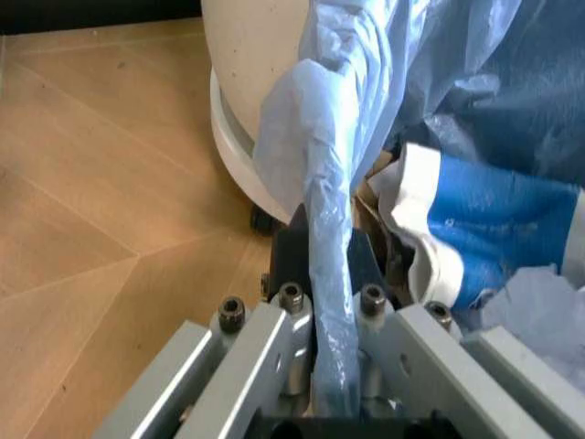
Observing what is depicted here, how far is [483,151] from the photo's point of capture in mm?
184

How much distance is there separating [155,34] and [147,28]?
0.02 meters

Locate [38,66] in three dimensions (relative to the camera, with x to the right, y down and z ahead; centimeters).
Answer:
(-48.8, -22.4, 56.7)

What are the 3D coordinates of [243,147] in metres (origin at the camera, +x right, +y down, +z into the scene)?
(-0.069, -0.081, 0.439)

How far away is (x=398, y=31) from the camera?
141mm

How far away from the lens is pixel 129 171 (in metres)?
0.51

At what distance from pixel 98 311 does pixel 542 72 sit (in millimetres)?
504

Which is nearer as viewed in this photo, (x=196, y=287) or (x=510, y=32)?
(x=510, y=32)

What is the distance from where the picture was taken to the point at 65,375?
37.6cm

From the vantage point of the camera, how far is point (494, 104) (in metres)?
0.17

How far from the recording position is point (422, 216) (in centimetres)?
17.2

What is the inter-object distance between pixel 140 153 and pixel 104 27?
0.28 m

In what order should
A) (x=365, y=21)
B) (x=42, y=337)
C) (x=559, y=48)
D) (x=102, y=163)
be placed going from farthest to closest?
1. (x=102, y=163)
2. (x=42, y=337)
3. (x=559, y=48)
4. (x=365, y=21)

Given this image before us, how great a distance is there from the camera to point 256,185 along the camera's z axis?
43.6 centimetres

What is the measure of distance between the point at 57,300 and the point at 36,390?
8.7 cm

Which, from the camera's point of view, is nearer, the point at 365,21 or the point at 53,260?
the point at 365,21

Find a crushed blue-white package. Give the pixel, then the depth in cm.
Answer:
(493, 230), 16.9 cm

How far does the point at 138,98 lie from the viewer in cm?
57.6
